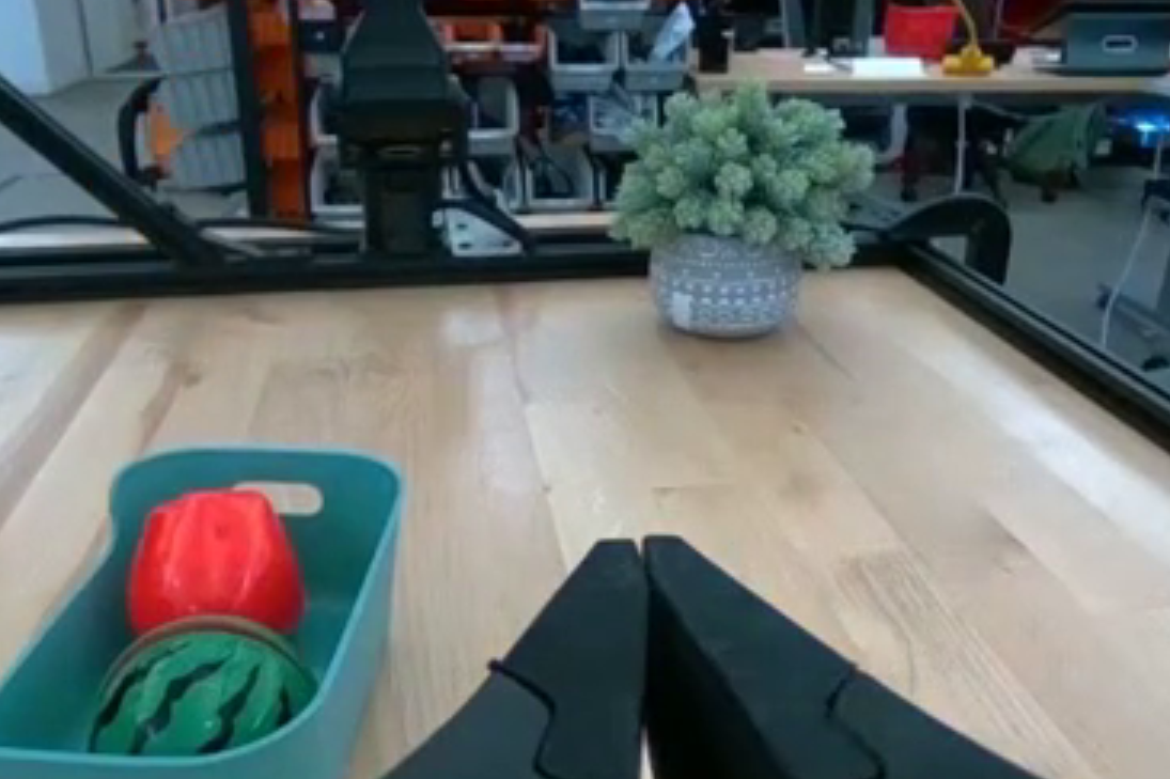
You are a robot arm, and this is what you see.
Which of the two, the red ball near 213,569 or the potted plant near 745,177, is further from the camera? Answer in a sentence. Depth comparison of the red ball near 213,569 and the potted plant near 745,177: the farther is the potted plant.
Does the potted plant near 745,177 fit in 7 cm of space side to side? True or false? false
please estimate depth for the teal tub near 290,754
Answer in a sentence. The distance between the lens and the teal tub near 290,754 is 23.8 cm.
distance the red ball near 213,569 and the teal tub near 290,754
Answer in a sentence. The Euclidean distance from the red ball near 213,569 to the teal tub near 290,754 measures 10.1 cm.
